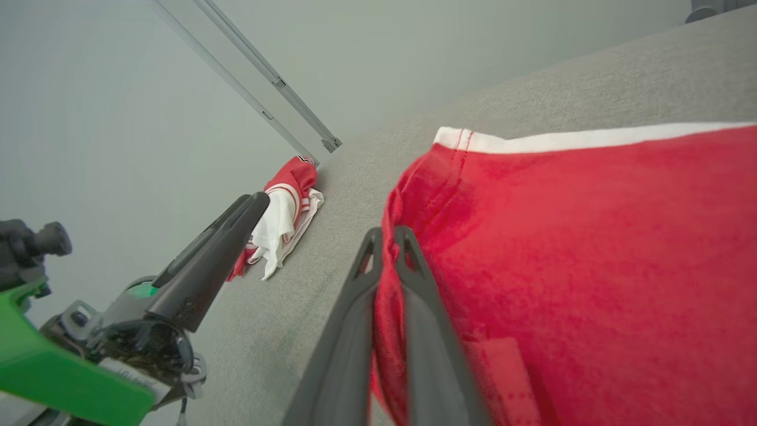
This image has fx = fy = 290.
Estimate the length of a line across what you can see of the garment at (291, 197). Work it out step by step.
True size ≈ 17.9 cm
Edge pixels: (251, 263), (314, 161)
Apparent size = √((314 − 251)² + (263 − 161)²) = 120 px
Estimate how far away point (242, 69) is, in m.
0.913
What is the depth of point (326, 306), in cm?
25.2
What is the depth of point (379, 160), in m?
0.383
